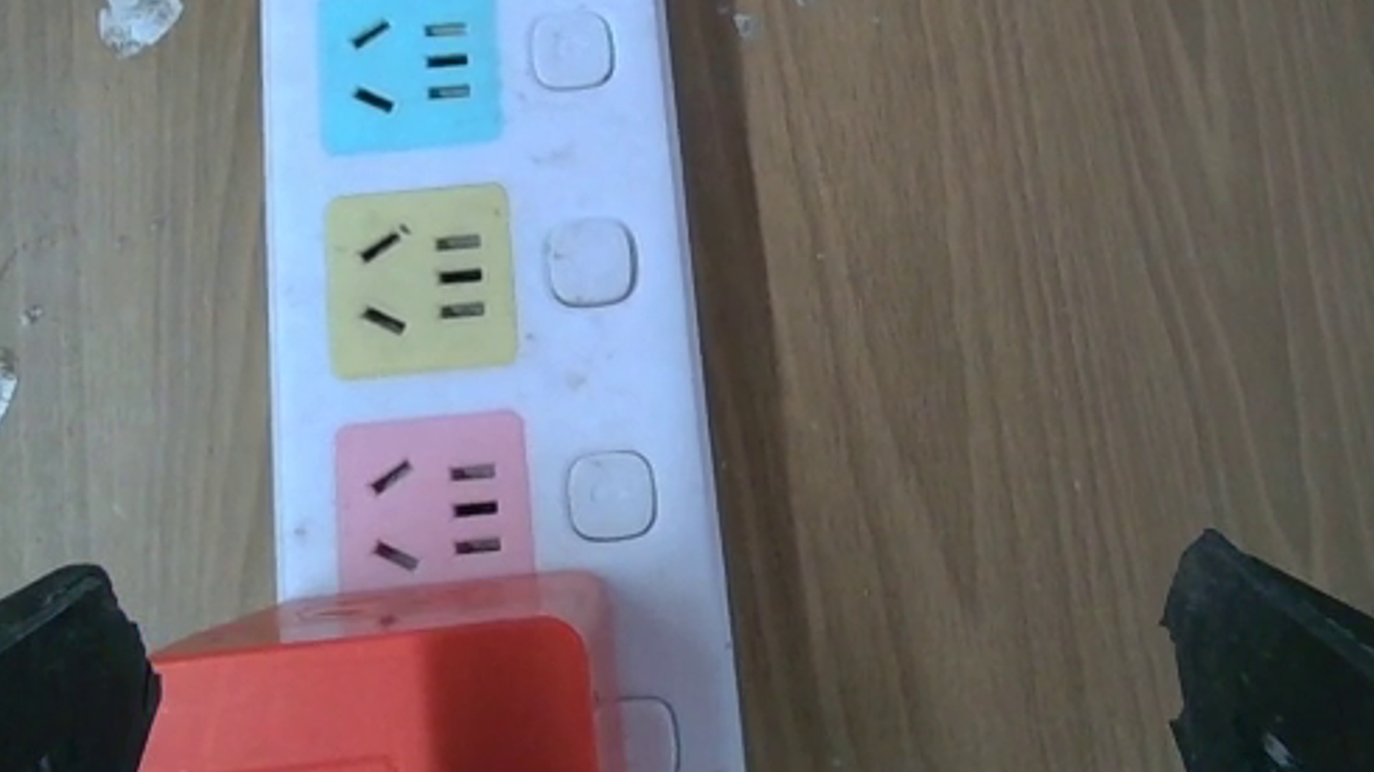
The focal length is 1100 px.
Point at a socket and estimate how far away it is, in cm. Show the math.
Position in the image: (488, 130)
Edges: (324, 70), (497, 58)
Apparent size = √((497 - 324)² + (70 - 58)²) = 173 px
Real size ≈ 3.3 cm
Distance from the camera = focal length × real size / apparent size = 1100 × 3.3 / 173 = 21.0 cm
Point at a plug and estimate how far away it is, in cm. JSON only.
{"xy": [370, 765], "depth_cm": 12.8}
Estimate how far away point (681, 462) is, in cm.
19.5
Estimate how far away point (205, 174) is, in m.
0.23
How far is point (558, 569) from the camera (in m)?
0.19
